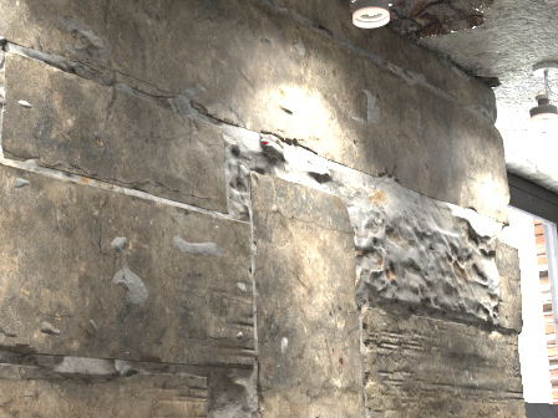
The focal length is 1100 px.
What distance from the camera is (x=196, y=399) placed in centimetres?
183

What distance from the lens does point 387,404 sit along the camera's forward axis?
2.33 metres

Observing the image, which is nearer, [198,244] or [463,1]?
[198,244]

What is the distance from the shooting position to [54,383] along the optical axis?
1.58m

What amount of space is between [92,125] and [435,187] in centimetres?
119

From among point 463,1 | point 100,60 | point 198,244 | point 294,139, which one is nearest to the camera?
point 100,60

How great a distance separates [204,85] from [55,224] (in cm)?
49

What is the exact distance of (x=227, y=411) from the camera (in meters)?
1.90

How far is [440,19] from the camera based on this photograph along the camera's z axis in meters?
2.67

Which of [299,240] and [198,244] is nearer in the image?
[198,244]

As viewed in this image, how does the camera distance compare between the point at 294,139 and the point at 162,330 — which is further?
the point at 294,139

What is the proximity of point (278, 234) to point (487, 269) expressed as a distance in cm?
91

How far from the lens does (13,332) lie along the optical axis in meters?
1.53

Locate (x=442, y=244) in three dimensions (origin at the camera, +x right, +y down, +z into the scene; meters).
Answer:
(0.39, 0.08, 2.64)

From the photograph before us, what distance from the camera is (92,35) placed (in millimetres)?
1768

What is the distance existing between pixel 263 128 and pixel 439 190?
0.74 meters

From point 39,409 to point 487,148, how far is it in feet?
5.84

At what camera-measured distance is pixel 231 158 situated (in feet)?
6.68

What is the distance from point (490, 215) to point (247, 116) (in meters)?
1.08

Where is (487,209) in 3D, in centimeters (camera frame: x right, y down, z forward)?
(56, 0, 294)

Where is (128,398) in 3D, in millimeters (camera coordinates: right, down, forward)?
(-229, 289, 1699)

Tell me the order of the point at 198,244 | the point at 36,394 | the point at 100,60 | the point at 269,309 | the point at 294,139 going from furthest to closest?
1. the point at 294,139
2. the point at 269,309
3. the point at 198,244
4. the point at 100,60
5. the point at 36,394

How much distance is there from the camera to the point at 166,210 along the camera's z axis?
6.03 ft
